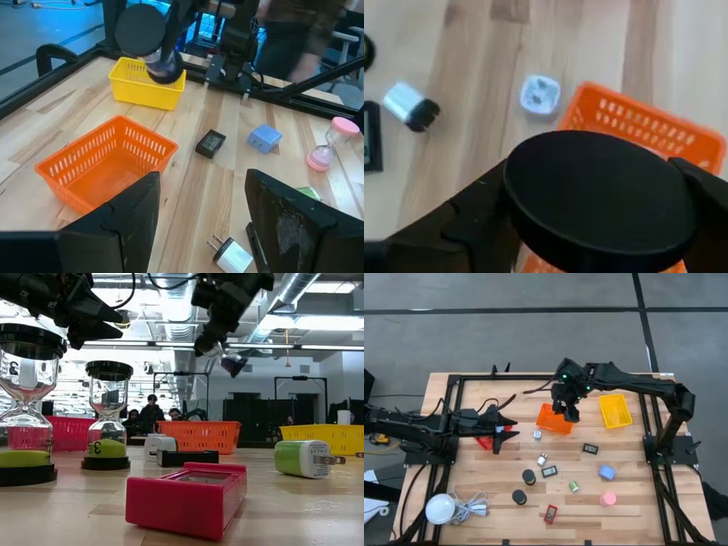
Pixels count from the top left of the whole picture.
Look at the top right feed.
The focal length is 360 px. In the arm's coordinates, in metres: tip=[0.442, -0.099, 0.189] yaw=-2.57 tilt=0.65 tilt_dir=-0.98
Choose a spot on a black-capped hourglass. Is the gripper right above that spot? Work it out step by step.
Black-capped hourglass: at (599, 200)
Going straight down, the gripper lands at: (595, 173)
Error right in the picture ≈ -0.002 m
Error up in the picture ≈ -0.010 m
Picture right, in the arm's axes = (cos(yaw), sin(yaw)) = (cos(-2.57), sin(-2.57)) = (-0.841, -0.541)
Picture up, in the arm's axes = (-sin(yaw), cos(yaw)) = (0.541, -0.841)
Move = error right × picture right + error up × picture up = -0.002 × (-0.841, -0.541) + (-0.010) × (0.541, -0.841) = (-0.004, 0.009) m
Target = tip + move = (0.442, -0.099) + (-0.004, 0.009) = (0.438, -0.090) m
Length of the move = √((-0.004)² + 0.009²) = 0.010 m
Lined up (within 0.02 m)? 0.010 < 0.02, so yes
